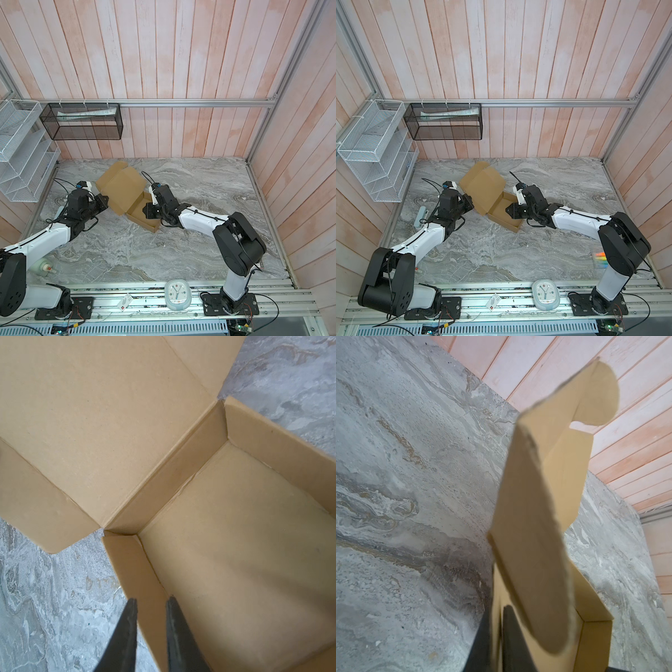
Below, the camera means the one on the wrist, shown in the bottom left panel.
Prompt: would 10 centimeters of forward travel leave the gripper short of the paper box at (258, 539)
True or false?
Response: False.

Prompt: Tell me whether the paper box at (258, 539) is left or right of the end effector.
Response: Right.

